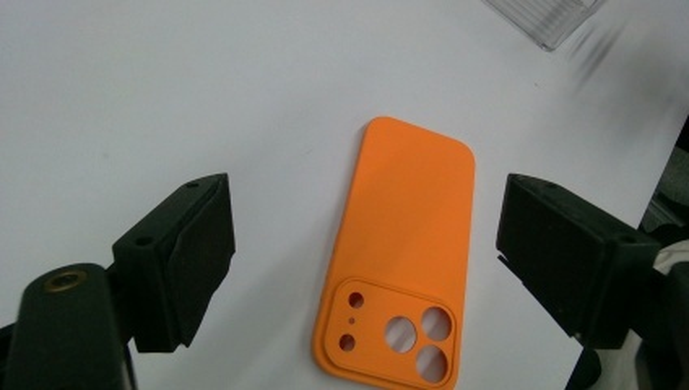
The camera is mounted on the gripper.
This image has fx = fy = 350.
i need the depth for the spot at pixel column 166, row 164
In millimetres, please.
Roughly 195mm from the viewpoint.

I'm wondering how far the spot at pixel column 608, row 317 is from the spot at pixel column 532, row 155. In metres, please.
It comes to 0.220m.

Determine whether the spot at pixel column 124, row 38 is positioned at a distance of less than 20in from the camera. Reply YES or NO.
YES

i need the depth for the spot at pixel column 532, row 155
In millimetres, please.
It's about 259mm away.

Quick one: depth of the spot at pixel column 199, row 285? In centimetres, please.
Close to 8.3cm.

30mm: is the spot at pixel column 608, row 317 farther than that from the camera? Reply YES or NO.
YES

